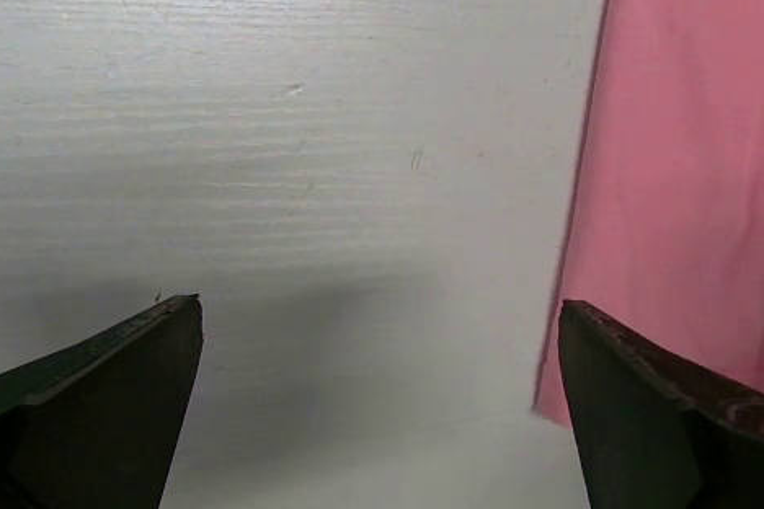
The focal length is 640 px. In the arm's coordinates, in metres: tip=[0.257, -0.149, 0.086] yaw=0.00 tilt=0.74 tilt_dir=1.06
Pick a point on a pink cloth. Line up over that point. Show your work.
Pink cloth: pixel (755, 219)
Spot straight below the gripper: (293, 239)
Error right in the picture: about 0.216 m
Error up in the picture: about -0.011 m (measured in the arm's xy plane; from this camera angle, the point appears above the landing spot)
Picture right, in the arm's axes = (cos(yaw), sin(yaw)) = (cos(0.00), sin(0.00)) = (1.000, 0.000)
Picture up, in the arm's axes = (-sin(yaw), cos(yaw)) = (0.000, 1.000)
Move = error right * picture right + error up * picture up = 0.216 * (1.000, 0.000) + (-0.011) * (0.000, 1.000) = (0.216, -0.011) m
New position = tip + move = (0.257, -0.149) + (0.216, -0.011) = (0.473, -0.160) m
Length of the move = sqrt(0.216^2 + (-0.011)^2) = 0.216 m
Lined up already (within 0.02 m)? 0.216 >= 0.02, so no
